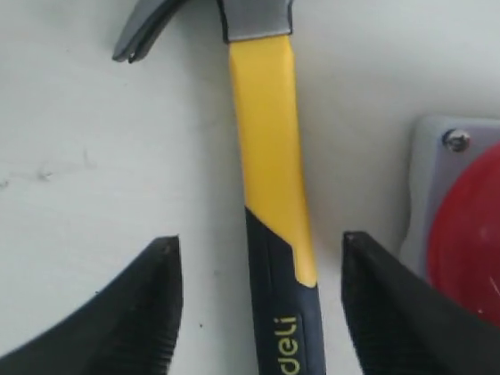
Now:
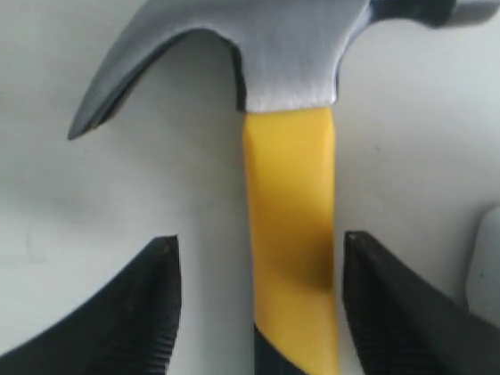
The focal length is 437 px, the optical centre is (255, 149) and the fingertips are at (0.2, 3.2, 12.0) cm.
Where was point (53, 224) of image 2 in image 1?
[101, 139]
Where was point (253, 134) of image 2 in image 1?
[234, 57]
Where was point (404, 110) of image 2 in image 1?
[348, 45]
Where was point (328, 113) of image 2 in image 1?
[286, 40]
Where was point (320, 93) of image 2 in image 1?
[278, 25]
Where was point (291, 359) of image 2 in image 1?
[273, 230]
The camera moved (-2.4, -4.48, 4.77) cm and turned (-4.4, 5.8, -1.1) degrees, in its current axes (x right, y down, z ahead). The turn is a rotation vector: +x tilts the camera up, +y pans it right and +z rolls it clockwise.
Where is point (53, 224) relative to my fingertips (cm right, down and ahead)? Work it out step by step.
Same point in image 1: (101, 139)
Lens distortion: small
Without the rotation = (101, 139) rotated by (4.4, -5.8, 1.1) degrees = (49, 101)
Shift in y = 101 - 224 = -123 px
Pixels from centre = 101 - 149 = -48 px
Depth = (focal length * move down - pixels from centre * move ahead) / shift = (437 * (-4.48) - (-48) * 4.77) / (-123) = (-1957.76 - (-228.96)) / (-123) = -1728.8 / (-123) = 14.1 cm
Right of the camera = (x - centre x) * depth / focal length = (53 - 255) * 14.1 / 437 = -6.5 cm
Down from the camera = (y - centre y) * depth / focal length = (224 - 149) * 14.1 / 437 = 2.4 cm
Offset = (right, down, depth) - fingertips = (-6.5, 2.4, 14.1) - (0.2, 3.2, 12.0) = (-6.7, -0.8, 2.1) cm
Would the fingertips close on that exact spot? no
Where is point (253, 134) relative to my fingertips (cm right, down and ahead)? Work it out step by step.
Same point in image 1: (234, 57)
Lens distortion: small
Without the rotation = (234, 57) rotated by (4.4, -5.8, 1.1) degrees = (191, 19)
Shift in y = 19 - 134 = -115 px
Pixels from centre = 19 - 149 = -130 px
Depth = (focal length * move down - pixels from centre * move ahead) / shift = (437 * (-4.48) - (-130) * 4.77) / (-115) = (-1957.76 - (-620.1)) / (-115) = -1337.66 / (-115) = 11.6 cm
Right of the camera = (x - centre x) * depth / focal length = (253 - 255) * 11.6 / 437 = -0.1 cm
Down from the camera = (y - centre y) * depth / focal length = (134 - 149) * 11.6 / 437 = -0.4 cm
Offset = (right, down, depth) - fingertips = (-0.1, -0.4, 11.6) - (0.2, 3.2, 12.0) = (-0.3, -3.6, -0.4) cm
Would the fingertips close on that exact spot? no
